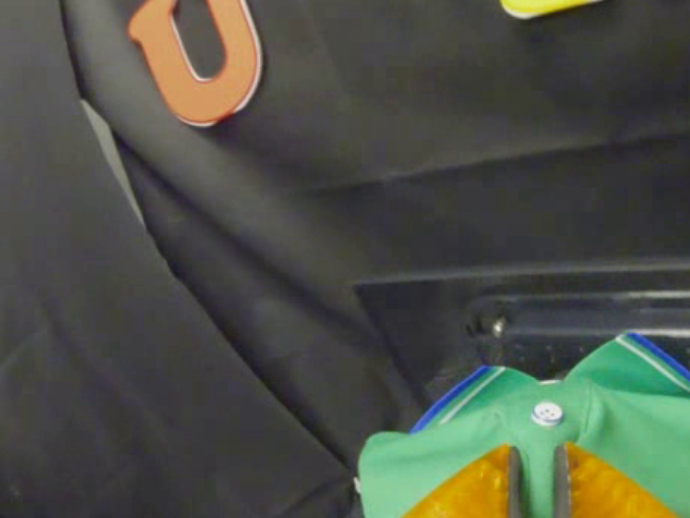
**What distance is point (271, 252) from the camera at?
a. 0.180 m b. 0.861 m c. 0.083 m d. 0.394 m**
b

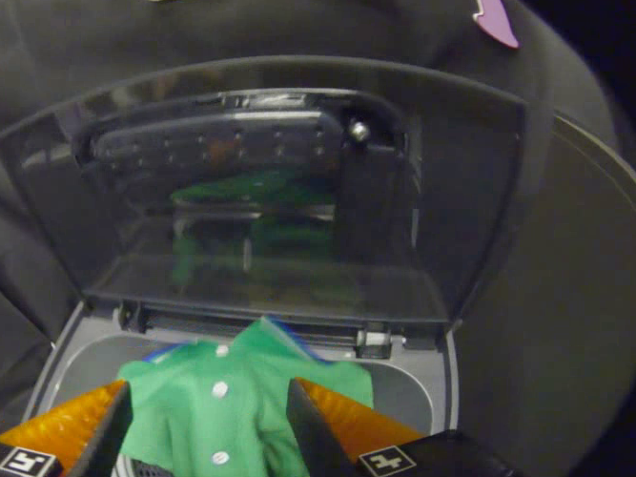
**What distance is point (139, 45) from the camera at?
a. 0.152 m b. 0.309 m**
b

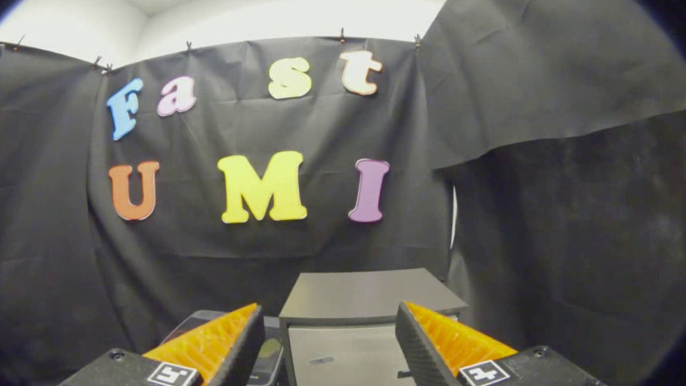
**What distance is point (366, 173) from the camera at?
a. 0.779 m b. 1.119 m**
b

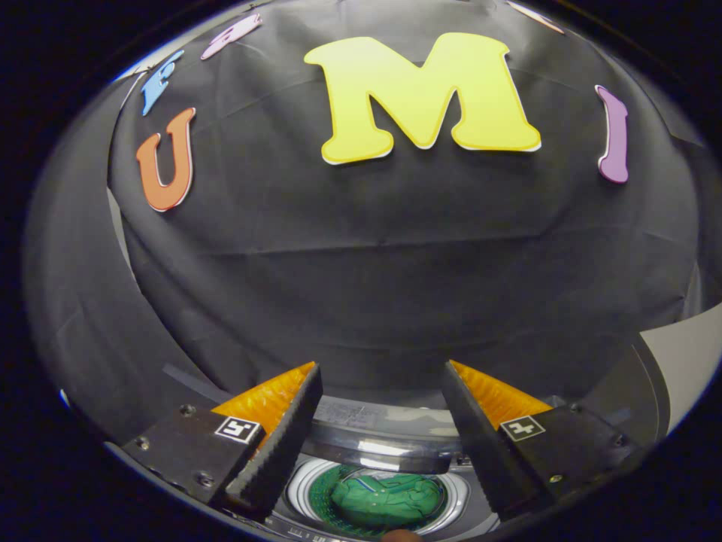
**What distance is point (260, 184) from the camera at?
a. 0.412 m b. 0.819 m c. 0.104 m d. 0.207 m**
a

